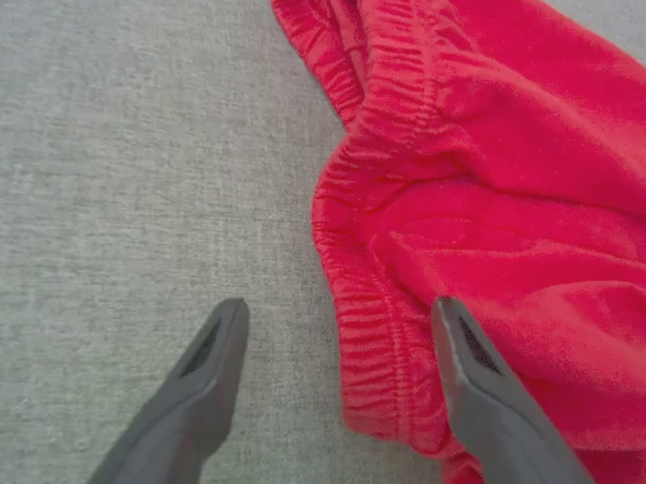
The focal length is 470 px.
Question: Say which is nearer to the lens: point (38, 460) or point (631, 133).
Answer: point (38, 460)

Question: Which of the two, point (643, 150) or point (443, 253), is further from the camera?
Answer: point (643, 150)

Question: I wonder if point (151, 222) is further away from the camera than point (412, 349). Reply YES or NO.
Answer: YES

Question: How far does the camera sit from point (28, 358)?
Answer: 116 millimeters

